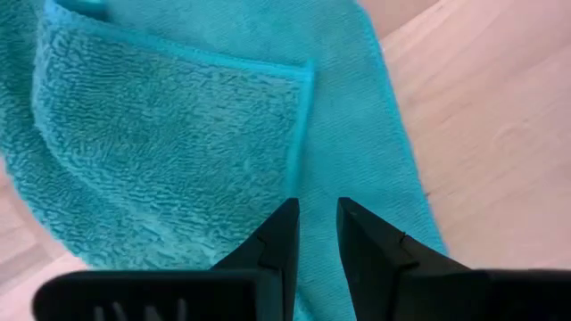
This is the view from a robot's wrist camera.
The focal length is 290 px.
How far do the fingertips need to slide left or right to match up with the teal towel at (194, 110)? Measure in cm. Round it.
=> 5 centimetres left
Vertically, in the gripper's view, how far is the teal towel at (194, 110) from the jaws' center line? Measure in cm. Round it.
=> 3 centimetres up
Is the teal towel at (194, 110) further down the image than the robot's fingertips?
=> no
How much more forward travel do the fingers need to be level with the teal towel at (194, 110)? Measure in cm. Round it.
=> 4 centimetres
